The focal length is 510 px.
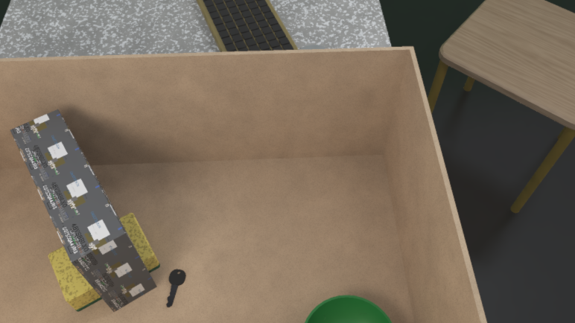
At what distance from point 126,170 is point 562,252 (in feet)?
4.518

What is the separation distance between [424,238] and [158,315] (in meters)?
0.343

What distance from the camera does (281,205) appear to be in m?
0.737

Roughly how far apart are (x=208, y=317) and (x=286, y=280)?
109 millimetres

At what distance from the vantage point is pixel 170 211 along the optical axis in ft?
2.401

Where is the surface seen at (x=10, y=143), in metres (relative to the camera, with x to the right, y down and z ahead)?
(-0.391, -0.026, 0.726)

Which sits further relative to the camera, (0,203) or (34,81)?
(0,203)

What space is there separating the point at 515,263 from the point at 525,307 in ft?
0.446

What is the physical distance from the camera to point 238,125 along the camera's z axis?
0.714m

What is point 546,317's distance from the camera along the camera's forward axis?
1.449m

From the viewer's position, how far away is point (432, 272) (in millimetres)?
552

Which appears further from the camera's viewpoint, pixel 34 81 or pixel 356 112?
pixel 356 112

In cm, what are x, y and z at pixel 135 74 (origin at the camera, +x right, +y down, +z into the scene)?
(-18.6, -10.6, 62.6)

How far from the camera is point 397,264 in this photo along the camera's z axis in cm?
68.3

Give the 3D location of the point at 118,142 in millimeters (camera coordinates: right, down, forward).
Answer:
(-243, -27, 735)

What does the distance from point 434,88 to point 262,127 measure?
948mm

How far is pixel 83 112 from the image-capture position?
67.9 cm

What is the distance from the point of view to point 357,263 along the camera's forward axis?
26.93 inches

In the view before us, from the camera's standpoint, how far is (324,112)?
699 millimetres

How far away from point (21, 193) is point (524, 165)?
5.149 ft
